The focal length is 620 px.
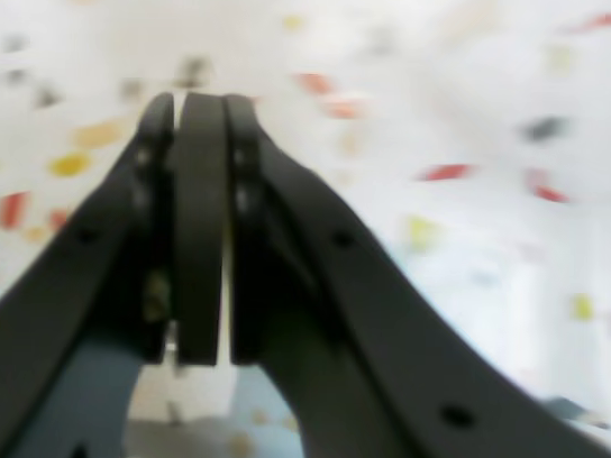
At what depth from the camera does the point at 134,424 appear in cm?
20.4

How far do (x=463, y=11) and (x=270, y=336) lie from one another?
4.54 inches

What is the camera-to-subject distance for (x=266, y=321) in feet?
0.318

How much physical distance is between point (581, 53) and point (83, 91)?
14.2 centimetres

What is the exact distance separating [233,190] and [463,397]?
4.5 centimetres

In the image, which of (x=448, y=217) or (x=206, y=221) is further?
(x=448, y=217)

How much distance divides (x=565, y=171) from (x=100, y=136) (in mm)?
135

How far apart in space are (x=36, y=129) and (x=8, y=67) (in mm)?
23

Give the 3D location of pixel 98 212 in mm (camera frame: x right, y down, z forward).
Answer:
(-30, -2, 87)

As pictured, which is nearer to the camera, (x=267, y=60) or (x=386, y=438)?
(x=386, y=438)

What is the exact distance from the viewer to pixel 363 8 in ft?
0.568

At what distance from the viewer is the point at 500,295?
18.3 centimetres

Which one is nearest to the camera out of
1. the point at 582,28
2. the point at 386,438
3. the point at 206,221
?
the point at 386,438

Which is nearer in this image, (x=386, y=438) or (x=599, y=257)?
(x=386, y=438)

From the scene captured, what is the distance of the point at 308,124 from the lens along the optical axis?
0.180 m

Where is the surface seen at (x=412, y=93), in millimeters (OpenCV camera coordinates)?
(29, -38, 176)

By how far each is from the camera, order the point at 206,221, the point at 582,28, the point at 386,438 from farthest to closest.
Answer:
1. the point at 582,28
2. the point at 206,221
3. the point at 386,438

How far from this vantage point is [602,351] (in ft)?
0.599

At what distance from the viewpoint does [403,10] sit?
0.172m

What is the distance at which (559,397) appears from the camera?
18.5 centimetres

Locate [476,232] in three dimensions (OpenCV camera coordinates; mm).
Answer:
(46, 1, 181)

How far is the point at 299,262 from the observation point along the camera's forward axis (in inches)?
3.32
